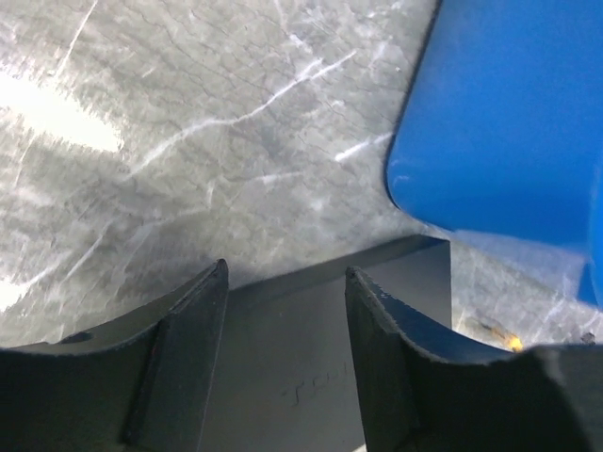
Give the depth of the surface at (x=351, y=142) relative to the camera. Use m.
Around 0.199 m.

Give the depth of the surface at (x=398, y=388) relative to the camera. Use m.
Around 0.070 m.

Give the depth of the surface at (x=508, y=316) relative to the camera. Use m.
Around 0.305 m.

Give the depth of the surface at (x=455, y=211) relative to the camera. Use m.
Around 0.168 m.

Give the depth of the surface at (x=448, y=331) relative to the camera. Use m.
Around 0.083 m.

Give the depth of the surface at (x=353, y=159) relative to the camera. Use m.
Around 0.201 m.

